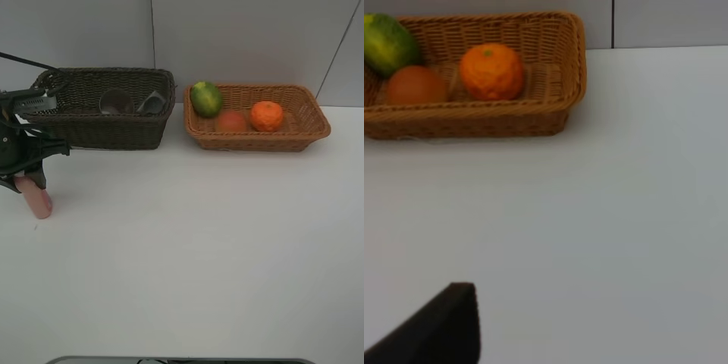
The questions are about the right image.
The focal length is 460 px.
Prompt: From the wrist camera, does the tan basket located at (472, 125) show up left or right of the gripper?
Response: left

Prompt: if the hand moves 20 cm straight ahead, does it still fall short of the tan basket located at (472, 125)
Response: yep

